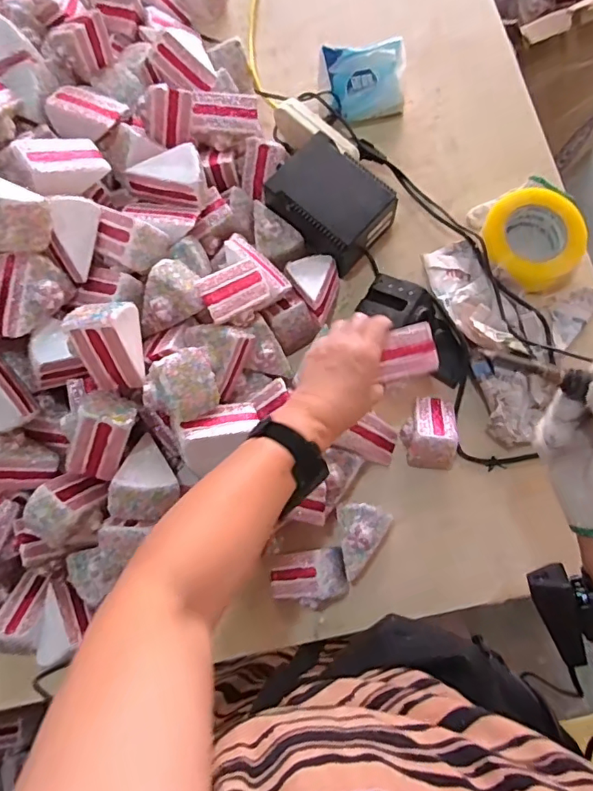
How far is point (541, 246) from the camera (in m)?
0.665
